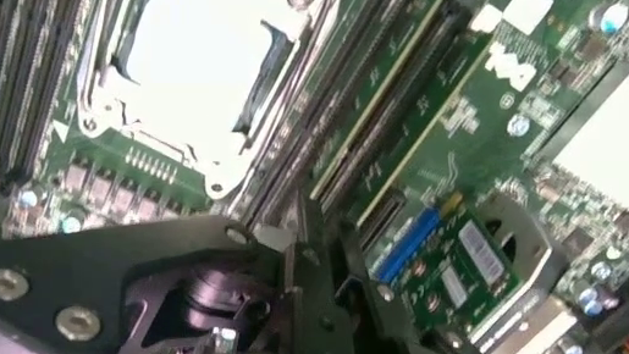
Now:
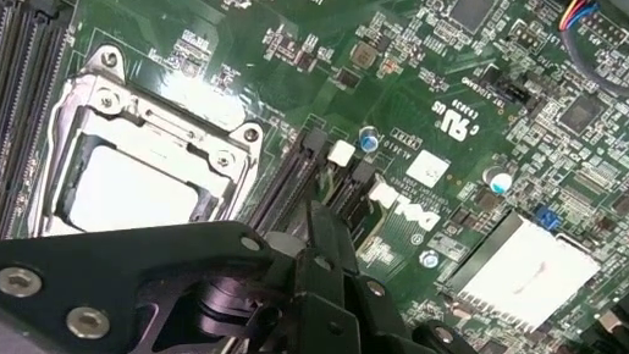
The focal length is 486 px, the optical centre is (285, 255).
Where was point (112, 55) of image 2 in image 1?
out of view
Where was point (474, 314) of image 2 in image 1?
[561, 196]
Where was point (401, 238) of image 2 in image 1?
[489, 100]
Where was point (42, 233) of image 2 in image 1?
[92, 95]
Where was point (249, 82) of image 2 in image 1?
out of view
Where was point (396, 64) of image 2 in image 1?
out of view
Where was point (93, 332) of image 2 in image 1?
on the gripper
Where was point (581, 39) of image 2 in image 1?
out of view
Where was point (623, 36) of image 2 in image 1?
out of view
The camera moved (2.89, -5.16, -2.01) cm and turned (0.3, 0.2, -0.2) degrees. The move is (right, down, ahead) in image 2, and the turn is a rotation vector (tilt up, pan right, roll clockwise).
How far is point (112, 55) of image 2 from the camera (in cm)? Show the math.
Match in image 1: out of view, so can't triangulate
Depth by eye ≈ 16.8 cm
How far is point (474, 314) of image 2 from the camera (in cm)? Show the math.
Match in image 1: (561, 196)
Lens distortion: small
Corrected for the turn = (561, 196) rotated by (-0.3, -0.2, 0.2) degrees = (559, 200)
Parallax in y = 200 - 314 = -114 px
Pixels from centre = 200 - 255 = -55 px
Depth = (focal length × move down - pixels from centre × move ahead) / parallax = (486 × (-5.16) - (-55) × (-2.01)) / (-114) = (-2507.76 - 110.55) / (-114) = -2618.31 / (-114) = 23.0 cm
